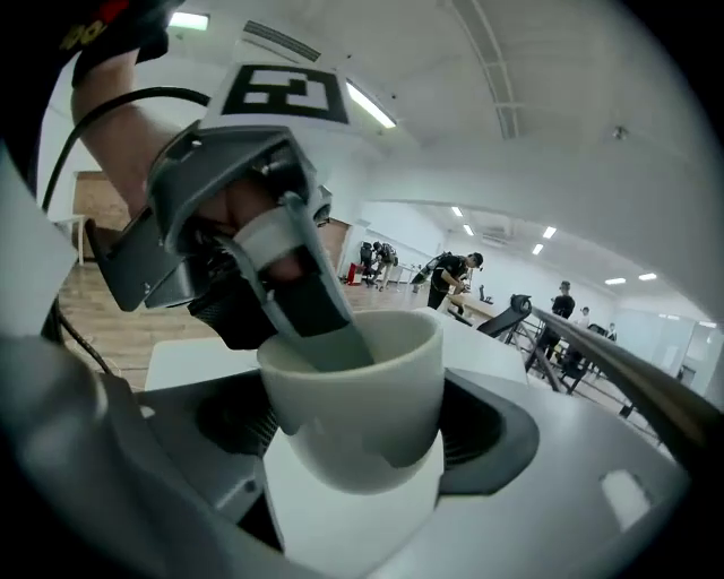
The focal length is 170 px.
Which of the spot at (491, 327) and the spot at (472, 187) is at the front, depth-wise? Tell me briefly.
The spot at (491, 327), by the look of it.
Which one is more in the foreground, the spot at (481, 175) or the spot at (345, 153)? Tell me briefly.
Going with the spot at (481, 175).
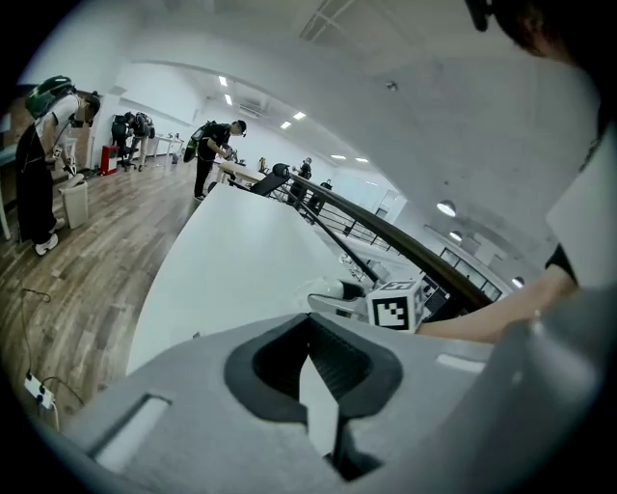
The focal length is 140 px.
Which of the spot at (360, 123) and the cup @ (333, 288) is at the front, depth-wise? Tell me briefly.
The cup @ (333, 288), by the look of it.
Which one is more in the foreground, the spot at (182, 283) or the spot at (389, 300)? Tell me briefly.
Going with the spot at (389, 300).
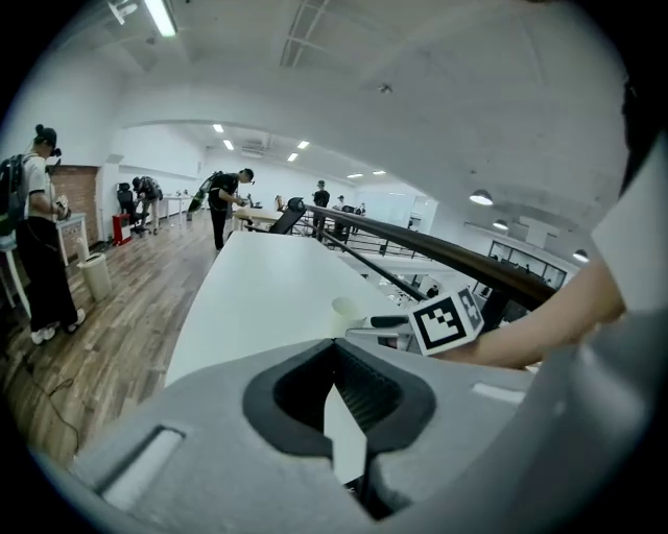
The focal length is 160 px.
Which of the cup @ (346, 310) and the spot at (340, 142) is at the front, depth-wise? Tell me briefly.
The cup @ (346, 310), by the look of it.
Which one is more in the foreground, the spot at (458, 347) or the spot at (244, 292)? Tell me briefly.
Going with the spot at (458, 347).
